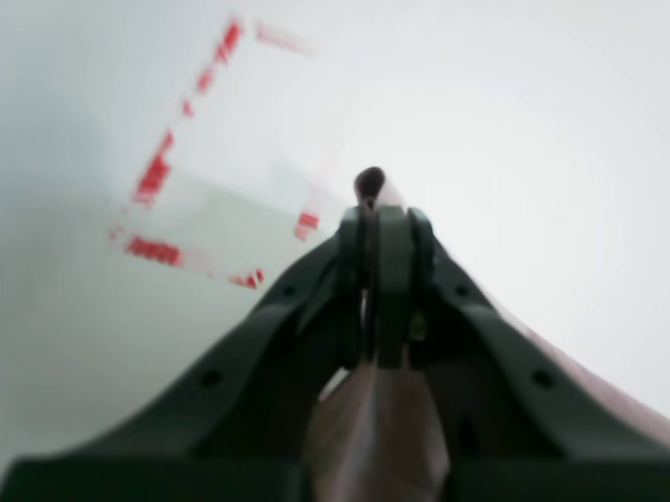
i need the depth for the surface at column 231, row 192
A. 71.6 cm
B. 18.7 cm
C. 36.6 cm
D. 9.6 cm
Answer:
B.
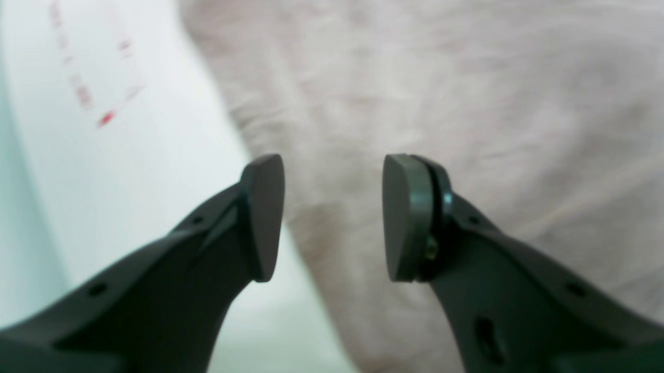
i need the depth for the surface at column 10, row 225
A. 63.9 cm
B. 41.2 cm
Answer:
B.
